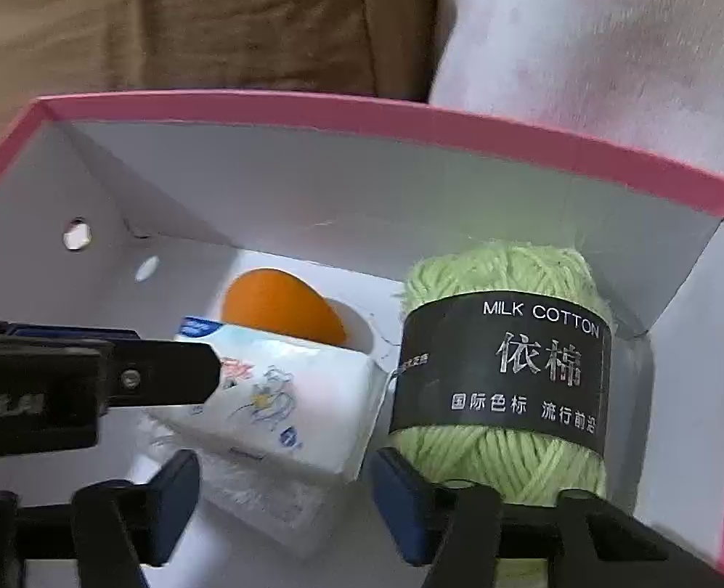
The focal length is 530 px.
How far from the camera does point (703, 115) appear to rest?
14.1 cm

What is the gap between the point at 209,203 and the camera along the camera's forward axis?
0.795 ft

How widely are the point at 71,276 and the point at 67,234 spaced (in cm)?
2.3

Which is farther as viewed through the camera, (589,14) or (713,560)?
(589,14)

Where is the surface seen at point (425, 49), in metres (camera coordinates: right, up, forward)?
(0.030, 0.106, 0.217)

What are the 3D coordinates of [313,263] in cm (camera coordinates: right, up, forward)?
(-2.3, 1.5, 26.2)

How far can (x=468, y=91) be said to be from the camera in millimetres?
188

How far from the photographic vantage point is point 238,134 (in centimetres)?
19.1

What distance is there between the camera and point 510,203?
177 millimetres

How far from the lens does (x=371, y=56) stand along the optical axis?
203 millimetres

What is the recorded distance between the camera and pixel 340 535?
0.197 m

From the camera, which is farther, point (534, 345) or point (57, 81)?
point (57, 81)

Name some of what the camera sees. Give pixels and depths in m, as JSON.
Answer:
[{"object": "green yarn ball", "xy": [504, 374], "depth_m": 0.147}]

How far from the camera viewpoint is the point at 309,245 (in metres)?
0.248

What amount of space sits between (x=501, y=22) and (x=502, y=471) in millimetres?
142

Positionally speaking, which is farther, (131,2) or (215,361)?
(131,2)

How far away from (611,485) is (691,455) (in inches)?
2.45

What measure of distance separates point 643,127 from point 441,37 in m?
0.097
